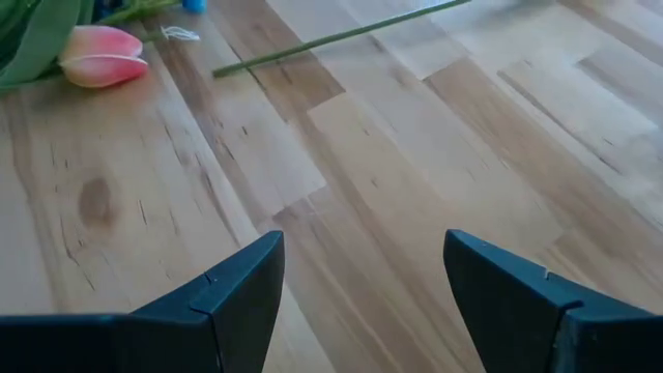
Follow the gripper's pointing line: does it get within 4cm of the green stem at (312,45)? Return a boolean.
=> false
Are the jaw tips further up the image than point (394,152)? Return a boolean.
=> false
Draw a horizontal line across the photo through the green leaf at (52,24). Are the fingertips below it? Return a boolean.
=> true
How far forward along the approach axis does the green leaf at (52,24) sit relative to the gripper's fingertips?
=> about 10.3cm
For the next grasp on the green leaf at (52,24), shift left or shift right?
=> left
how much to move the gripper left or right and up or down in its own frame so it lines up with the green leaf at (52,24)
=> left: 16.5cm / up: 7.5cm
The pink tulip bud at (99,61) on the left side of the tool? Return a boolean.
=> true
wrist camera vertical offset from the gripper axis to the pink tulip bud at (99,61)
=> up: 5.7cm
